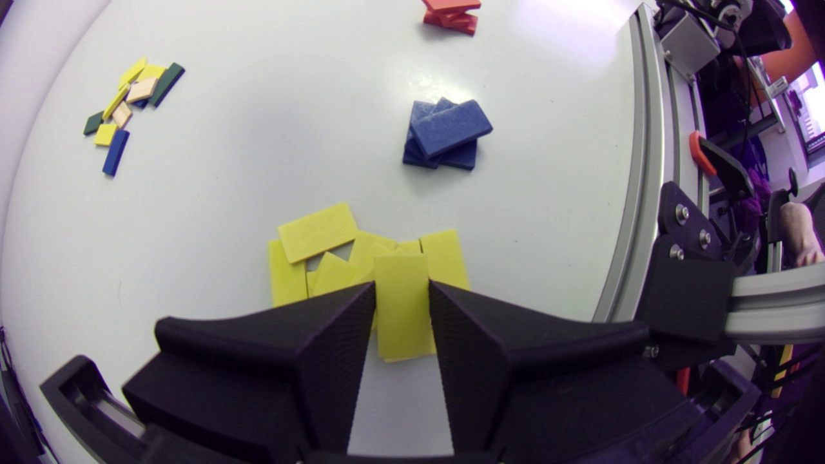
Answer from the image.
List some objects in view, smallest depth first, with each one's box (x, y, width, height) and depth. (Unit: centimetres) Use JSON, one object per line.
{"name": "blue rectangular block", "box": [411, 100, 81, 59], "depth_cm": 15.3}
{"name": "dark green block", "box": [149, 63, 36, 44], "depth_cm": 17.8}

